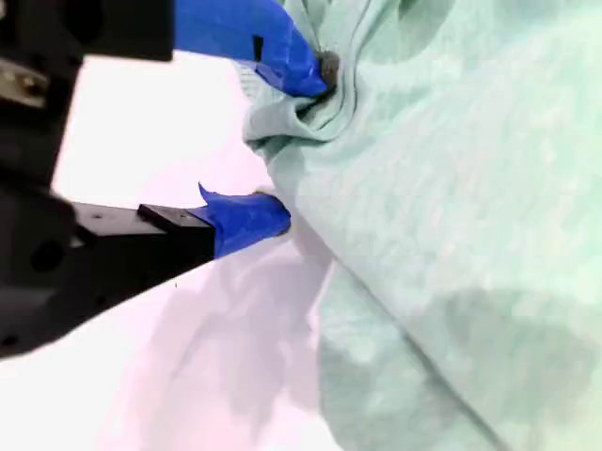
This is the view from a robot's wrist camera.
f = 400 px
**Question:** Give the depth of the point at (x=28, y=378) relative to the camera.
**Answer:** 25 cm

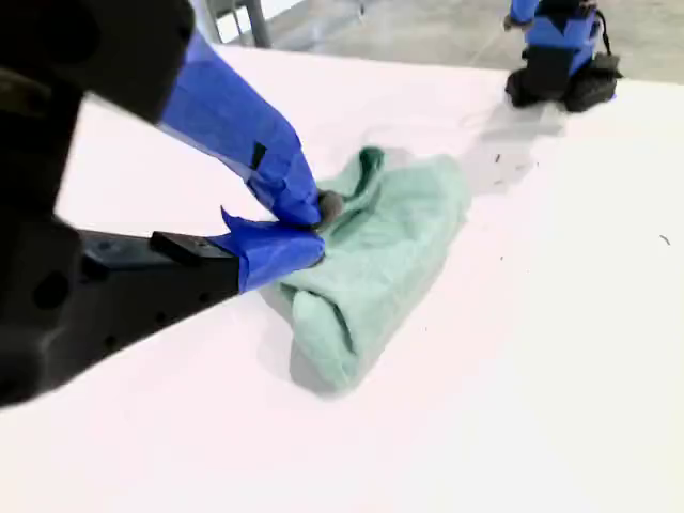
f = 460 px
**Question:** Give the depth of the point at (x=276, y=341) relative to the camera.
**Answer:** 24 cm

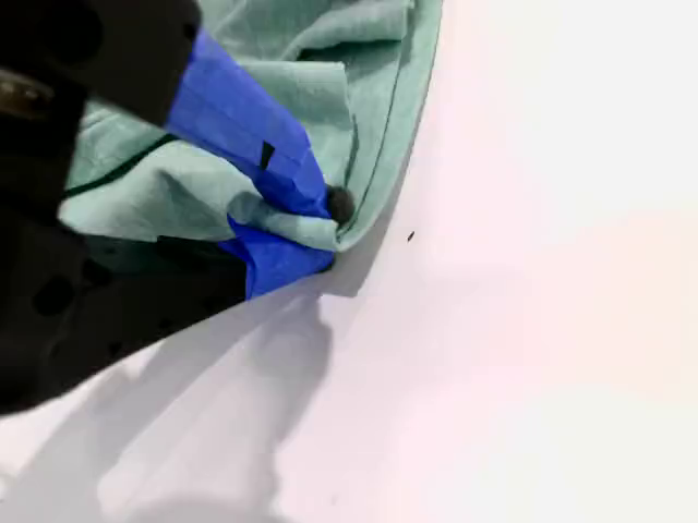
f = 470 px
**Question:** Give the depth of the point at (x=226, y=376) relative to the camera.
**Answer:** 14 cm

